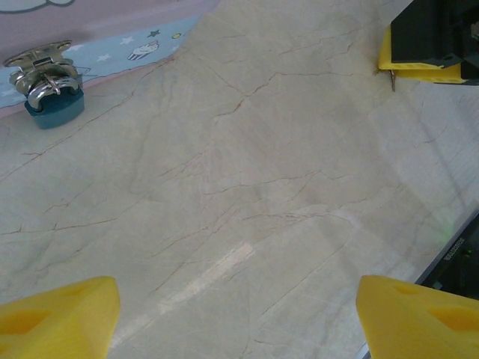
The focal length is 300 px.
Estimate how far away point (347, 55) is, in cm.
26.9
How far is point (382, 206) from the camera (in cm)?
28.5
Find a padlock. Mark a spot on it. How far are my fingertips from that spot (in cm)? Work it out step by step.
Where the fingertips would meet: at (237, 291), depth: about 9.3 cm
Padlock: at (47, 78), depth: about 11.7 cm
Forward = object depth - fingertip depth = 11.7 - 9.3 = 2.4 cm
Right of the fingertips: about -7.6 cm
Down from the fingertips: about -7.6 cm
Straight-line distance = sqrt(forward^2 + right^2 + down^2) = sqrt(2.4^2 + (-7.6)^2 + (-7.6)^2) = 11.0 cm
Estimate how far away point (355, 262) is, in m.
0.263
